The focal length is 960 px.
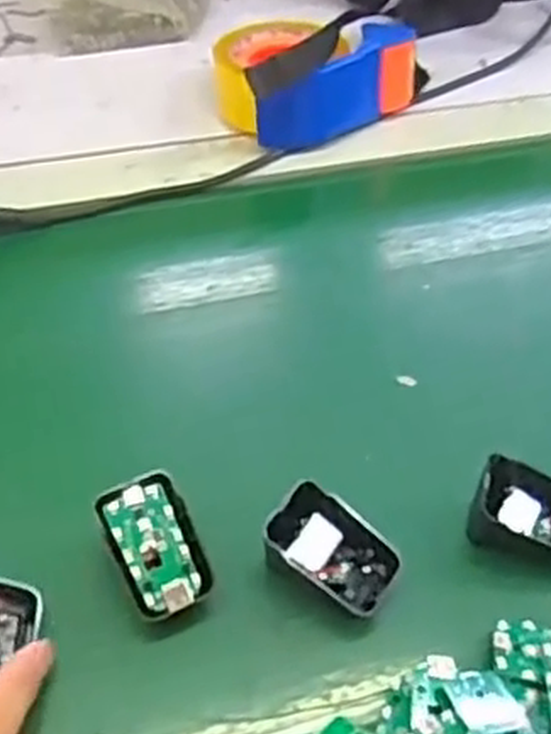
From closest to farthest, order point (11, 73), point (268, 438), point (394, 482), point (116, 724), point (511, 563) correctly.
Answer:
point (116, 724) → point (511, 563) → point (394, 482) → point (268, 438) → point (11, 73)

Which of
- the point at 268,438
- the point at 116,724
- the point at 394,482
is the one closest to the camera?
the point at 116,724

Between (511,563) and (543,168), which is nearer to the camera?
(511,563)

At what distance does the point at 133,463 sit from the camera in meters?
0.749

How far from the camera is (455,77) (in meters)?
0.822

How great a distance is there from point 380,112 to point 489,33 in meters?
0.190

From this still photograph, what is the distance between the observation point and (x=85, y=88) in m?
0.777

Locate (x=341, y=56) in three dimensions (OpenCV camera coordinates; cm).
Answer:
(5.0, -23.6, 71.6)

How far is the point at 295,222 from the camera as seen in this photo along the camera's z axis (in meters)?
0.823

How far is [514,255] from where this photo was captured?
0.691 m

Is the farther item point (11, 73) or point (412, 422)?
point (11, 73)

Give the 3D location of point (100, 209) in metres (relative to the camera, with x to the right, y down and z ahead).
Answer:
(-0.125, -0.114, 0.689)

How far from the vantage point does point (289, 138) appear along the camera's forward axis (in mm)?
730

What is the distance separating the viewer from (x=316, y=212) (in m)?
0.828

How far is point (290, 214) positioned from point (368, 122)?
4.24 inches

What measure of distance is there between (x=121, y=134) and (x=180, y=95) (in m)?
0.068

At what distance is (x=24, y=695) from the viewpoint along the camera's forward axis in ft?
1.459

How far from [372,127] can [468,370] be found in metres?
0.236

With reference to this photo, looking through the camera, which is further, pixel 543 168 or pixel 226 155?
pixel 543 168

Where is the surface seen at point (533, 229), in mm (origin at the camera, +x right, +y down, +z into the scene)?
(193, -103, 706)

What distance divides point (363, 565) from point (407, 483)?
14.2cm

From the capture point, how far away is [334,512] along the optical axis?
1.687 ft

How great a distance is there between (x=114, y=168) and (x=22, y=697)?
0.390 m
